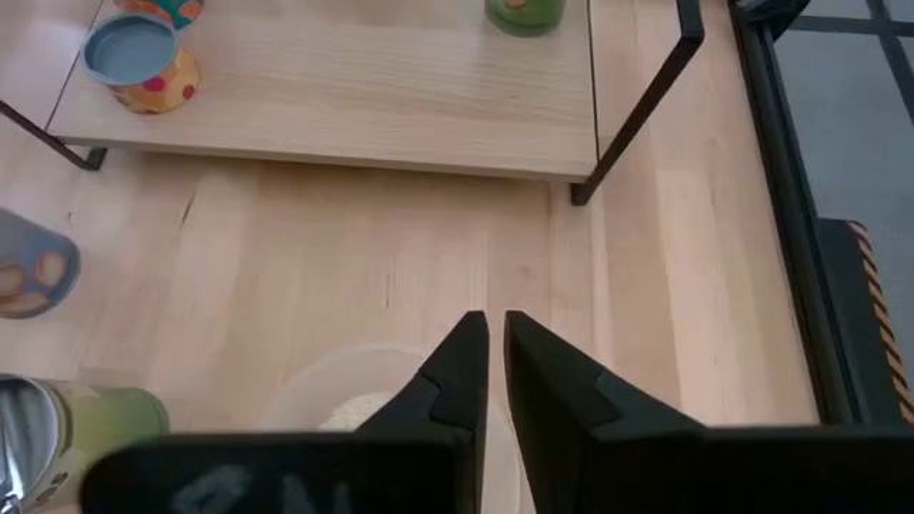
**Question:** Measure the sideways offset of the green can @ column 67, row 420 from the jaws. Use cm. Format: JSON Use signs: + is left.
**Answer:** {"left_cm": 20.2}

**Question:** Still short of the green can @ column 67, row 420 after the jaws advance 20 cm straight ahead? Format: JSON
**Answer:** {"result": false}

